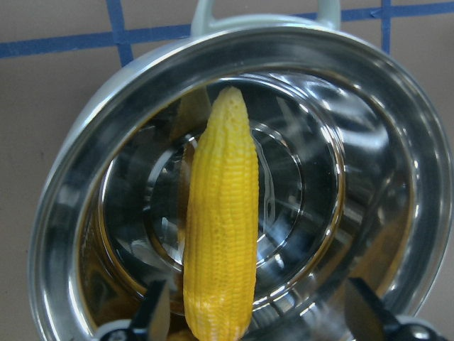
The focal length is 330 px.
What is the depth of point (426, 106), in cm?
17.4
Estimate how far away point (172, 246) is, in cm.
26.7
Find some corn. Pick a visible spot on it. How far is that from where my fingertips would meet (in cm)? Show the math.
Where the fingertips would meet: at (254, 289), depth ~ 16.0 cm
Corn: at (220, 255), depth ~ 21.9 cm
Ahead = object depth - fingertip depth = 21.9 - 16.0 = 5.9 cm
Right of the fingertips ~ -1.8 cm
Down from the fingertips ~ -0.1 cm
Total distance = sqrt(ahead**2 + right**2 + down**2) = sqrt(5.9**2 + (-1.8)**2 + (-0.1)**2) = 6.2 cm
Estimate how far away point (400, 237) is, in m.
0.224
